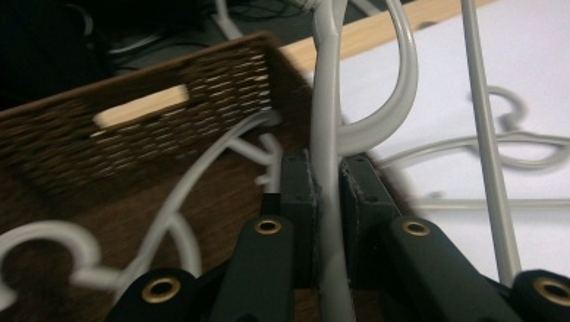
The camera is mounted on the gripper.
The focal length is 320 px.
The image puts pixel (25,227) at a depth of 23.3 centimeters.
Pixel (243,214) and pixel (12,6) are 116.8 centimeters apart.
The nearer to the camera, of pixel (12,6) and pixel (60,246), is pixel (60,246).
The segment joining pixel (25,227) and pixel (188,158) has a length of 16.3 centimeters.
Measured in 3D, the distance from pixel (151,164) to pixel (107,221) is 7.4 centimeters.
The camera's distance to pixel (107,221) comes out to 32.8 centimeters.
